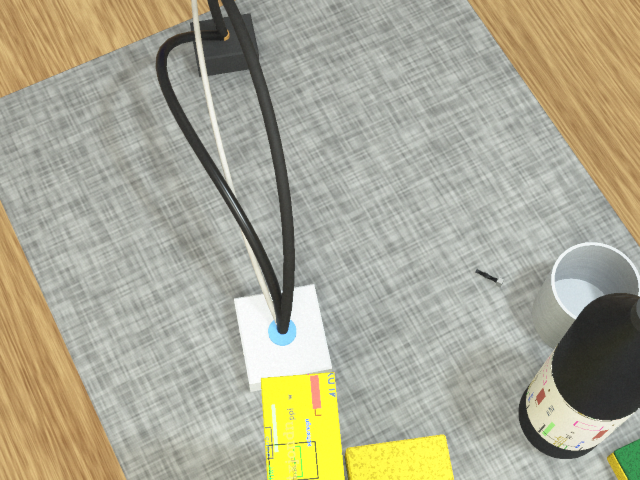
Tell me the distance from the viewpoint to the surface at (6, 108). Give it in cm.
121
What's the distance from my viewpoint to the surface at (477, 114) (cm)?
122
how about the surface at (407, 447), is it farther than 42 centimetres from the camera
Yes.
